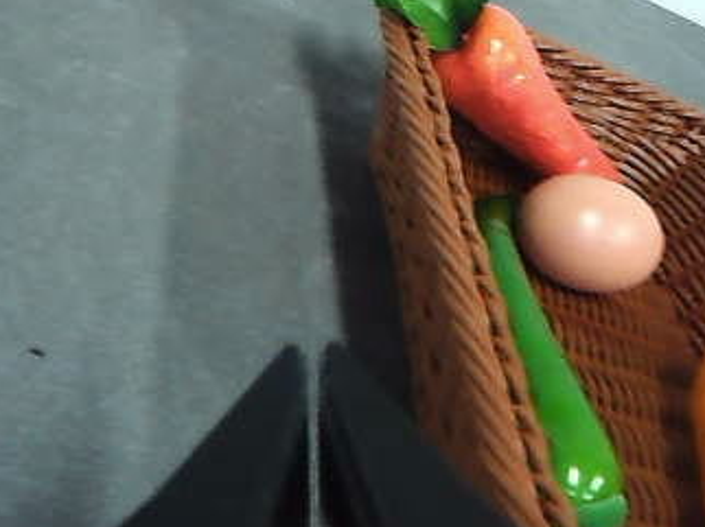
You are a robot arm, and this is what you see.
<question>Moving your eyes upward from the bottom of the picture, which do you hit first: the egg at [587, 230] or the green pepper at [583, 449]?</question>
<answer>The green pepper</answer>
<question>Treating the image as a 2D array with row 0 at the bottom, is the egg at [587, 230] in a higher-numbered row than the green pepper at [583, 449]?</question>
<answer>Yes</answer>
